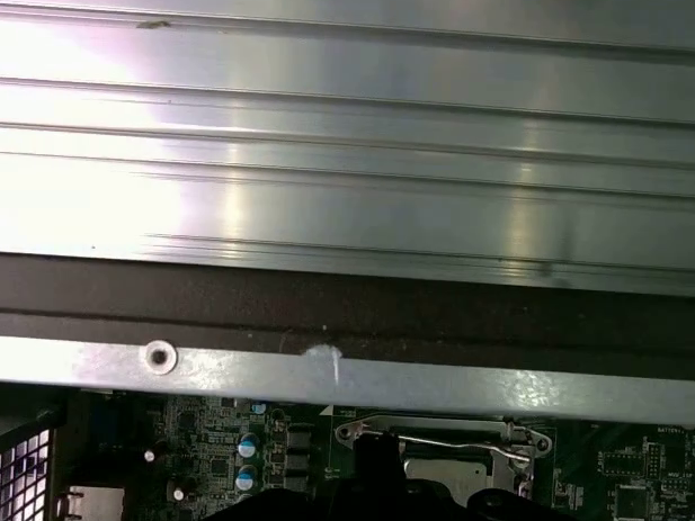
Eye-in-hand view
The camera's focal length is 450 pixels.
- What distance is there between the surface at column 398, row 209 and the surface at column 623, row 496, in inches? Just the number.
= 6.9
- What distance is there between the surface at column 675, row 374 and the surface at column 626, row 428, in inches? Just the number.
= 7.2
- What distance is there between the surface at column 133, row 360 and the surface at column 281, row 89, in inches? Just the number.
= 7.7
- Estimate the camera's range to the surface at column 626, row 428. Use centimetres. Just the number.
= 21.2
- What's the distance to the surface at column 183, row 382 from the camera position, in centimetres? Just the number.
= 6.2
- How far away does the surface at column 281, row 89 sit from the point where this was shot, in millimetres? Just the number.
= 228
